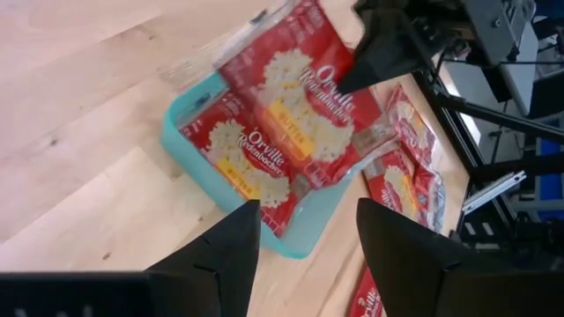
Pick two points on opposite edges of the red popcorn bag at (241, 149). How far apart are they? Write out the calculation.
Physical size ≈ 15.6 cm
Opposite edges: (201, 106), (295, 208)
Apparent size = √((295 - 201)² + (208 - 106)²) = 139 px
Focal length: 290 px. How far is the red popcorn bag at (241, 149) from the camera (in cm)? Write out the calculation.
Depth = focal length · physical size / apparent size = 290 · 15.6 / 139 = 32.5 cm
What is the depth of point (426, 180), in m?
0.538
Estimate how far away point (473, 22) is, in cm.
17.2
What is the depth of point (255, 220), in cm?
8.7
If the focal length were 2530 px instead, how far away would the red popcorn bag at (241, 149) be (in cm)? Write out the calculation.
Depth = focal length · physical size / apparent size = 2530 · 15.6 / 139 = 283.9 cm
